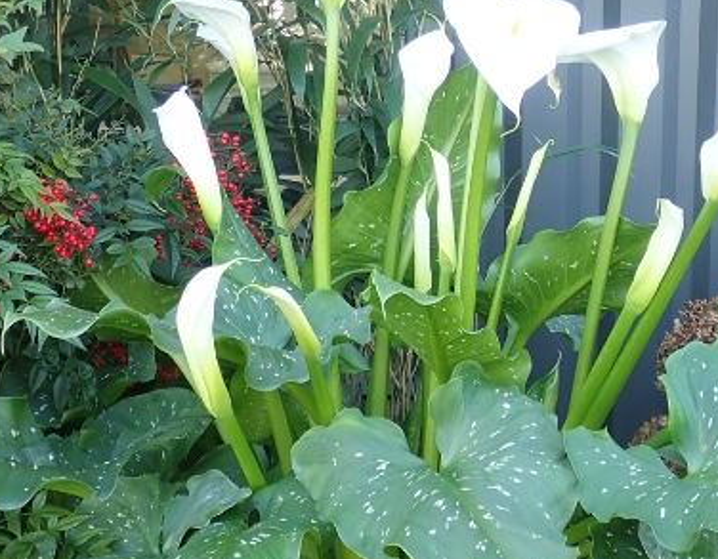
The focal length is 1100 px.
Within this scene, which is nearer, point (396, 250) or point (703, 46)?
point (396, 250)

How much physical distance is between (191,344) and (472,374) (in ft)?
0.99

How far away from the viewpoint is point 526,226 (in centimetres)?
195

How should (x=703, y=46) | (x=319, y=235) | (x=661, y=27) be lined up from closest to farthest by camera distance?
1. (x=661, y=27)
2. (x=319, y=235)
3. (x=703, y=46)

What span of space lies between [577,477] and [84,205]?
700 mm

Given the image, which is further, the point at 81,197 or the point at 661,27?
the point at 81,197

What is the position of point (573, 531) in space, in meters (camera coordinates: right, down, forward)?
(0.25, 0.30, 1.29)

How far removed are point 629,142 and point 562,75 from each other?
65 centimetres

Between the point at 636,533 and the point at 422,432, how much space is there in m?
0.35

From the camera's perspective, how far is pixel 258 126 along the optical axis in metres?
1.40

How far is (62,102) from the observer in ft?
4.72

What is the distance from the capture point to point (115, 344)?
151 cm

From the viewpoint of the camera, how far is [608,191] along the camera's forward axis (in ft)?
6.29

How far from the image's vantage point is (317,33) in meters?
1.75

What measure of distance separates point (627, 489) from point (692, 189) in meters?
0.97

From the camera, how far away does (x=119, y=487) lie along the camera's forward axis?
4.17ft

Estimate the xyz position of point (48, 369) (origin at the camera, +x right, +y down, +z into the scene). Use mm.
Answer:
(-400, 116, 1455)

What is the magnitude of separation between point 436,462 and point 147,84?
78 cm

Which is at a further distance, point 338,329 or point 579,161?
point 579,161

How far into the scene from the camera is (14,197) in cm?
136

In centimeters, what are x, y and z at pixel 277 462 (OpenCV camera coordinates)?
(-11, 25, 155)

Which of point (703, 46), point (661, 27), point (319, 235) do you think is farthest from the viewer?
point (703, 46)

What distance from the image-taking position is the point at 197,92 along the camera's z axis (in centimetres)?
181
